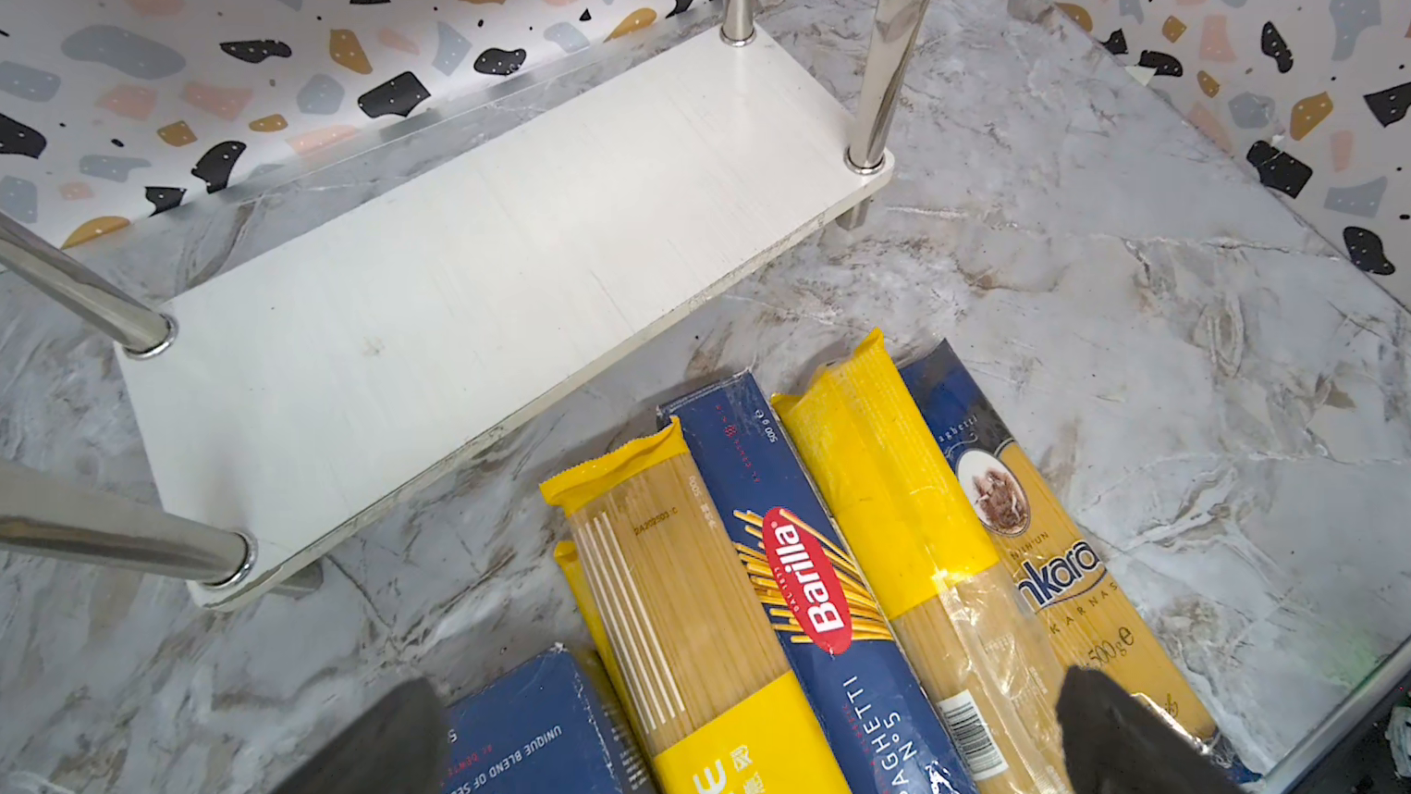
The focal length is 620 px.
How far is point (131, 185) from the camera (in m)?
0.507
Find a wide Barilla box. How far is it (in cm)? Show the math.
Location: (910, 785)
Endpoints: (779, 639), (870, 593)
Size in pixels = sqrt((870 - 779)^2 + (639 - 593)^2) = 102 px
True size: about 5.7 cm
Distance = focal length * true size / size in pixels = 620 * 5.7 / 102 = 34.6 cm
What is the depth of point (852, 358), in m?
0.418
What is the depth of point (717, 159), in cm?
46.1
